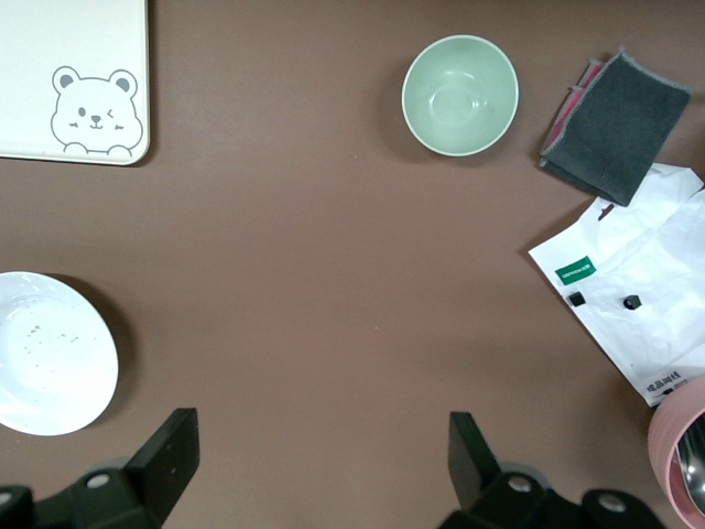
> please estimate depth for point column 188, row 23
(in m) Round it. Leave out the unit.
0.50
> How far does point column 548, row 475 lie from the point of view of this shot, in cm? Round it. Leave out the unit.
58
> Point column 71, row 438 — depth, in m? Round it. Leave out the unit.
0.61
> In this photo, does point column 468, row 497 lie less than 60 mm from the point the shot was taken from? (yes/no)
no
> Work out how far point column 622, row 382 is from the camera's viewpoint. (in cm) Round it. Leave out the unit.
55
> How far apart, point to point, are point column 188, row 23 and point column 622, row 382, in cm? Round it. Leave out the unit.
70
